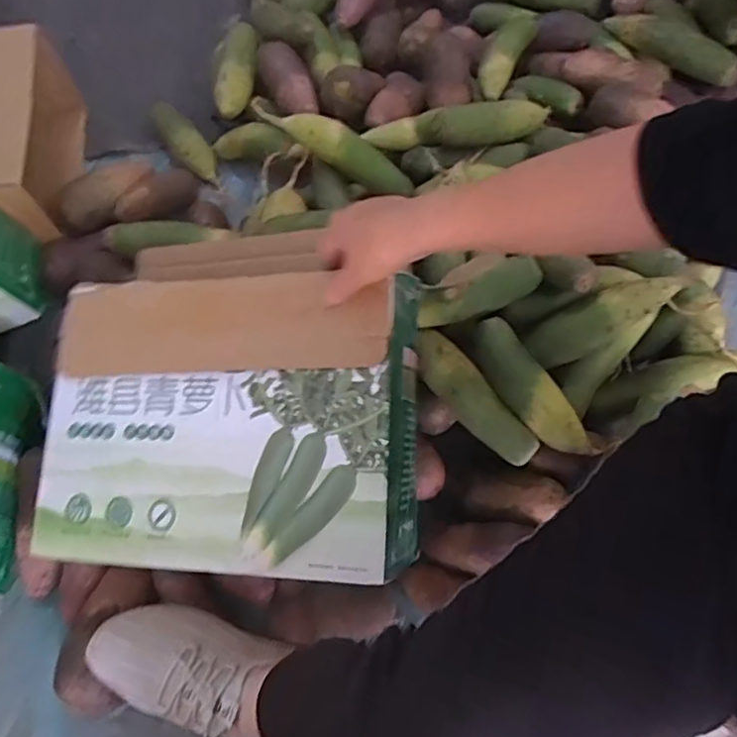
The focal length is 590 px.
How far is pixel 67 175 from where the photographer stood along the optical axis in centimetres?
107.5

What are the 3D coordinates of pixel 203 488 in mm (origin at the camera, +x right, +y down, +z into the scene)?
(-148, 108, 536)

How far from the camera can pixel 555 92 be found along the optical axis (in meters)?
0.923

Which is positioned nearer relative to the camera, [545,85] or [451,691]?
[451,691]

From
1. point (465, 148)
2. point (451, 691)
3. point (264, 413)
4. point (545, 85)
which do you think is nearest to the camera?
point (451, 691)

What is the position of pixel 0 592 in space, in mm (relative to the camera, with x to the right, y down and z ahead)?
(-441, 269, 719)

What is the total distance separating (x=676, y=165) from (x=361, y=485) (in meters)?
0.327

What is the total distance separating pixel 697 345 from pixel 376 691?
660 millimetres

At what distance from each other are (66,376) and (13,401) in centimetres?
21.0

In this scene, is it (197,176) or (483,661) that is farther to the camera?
(197,176)

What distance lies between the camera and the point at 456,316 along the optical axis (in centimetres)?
71.9

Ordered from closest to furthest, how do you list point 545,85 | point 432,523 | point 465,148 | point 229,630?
point 229,630
point 432,523
point 465,148
point 545,85

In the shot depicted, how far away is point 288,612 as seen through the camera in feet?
2.180

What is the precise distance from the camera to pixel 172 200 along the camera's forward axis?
97.3 centimetres

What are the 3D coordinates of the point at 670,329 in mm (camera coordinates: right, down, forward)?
(386, -50, 753)

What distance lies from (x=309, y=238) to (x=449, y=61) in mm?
474

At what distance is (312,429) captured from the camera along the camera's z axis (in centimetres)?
51.7

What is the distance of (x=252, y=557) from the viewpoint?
50.7cm

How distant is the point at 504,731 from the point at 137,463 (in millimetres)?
391

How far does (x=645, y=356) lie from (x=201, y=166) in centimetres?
76.8

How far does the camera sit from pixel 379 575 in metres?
0.486

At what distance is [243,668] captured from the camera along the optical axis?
0.579 m

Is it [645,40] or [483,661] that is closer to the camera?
[483,661]
